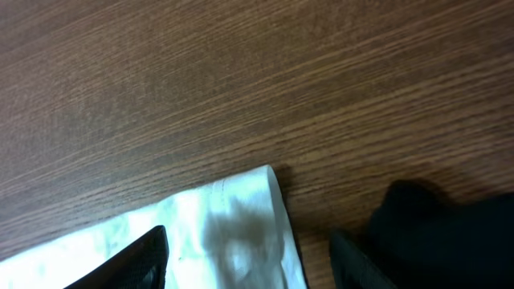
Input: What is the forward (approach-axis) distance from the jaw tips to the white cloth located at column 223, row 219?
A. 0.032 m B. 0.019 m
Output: B. 0.019 m
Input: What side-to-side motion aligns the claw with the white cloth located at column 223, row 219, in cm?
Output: Left by 1.4 cm.
